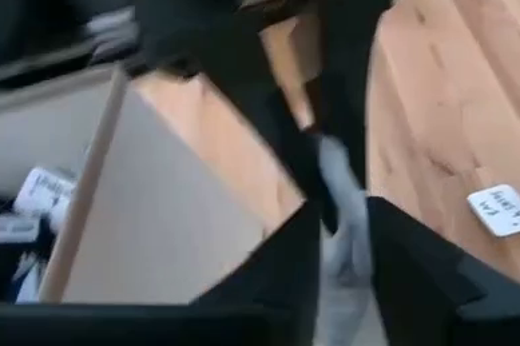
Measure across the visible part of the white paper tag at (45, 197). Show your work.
Actual span ~ 3.0 cm
Edges: (36, 215), (57, 175)
Apparent span = sqrt((57 - 36)**2 + (215 - 175)**2) = 45 px
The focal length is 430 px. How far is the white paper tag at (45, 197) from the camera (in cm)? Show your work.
Distance from the camera = focal length * actual span / apparent span = 430 * 3.0 / 45 = 28.7 cm
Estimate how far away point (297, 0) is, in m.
0.133
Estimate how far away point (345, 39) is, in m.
0.122
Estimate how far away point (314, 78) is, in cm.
13.3
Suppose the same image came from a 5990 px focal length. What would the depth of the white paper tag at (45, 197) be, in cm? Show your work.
Distance from the camera = focal length * actual span / apparent span = 5990 * 3.0 / 45 = 399.3 cm
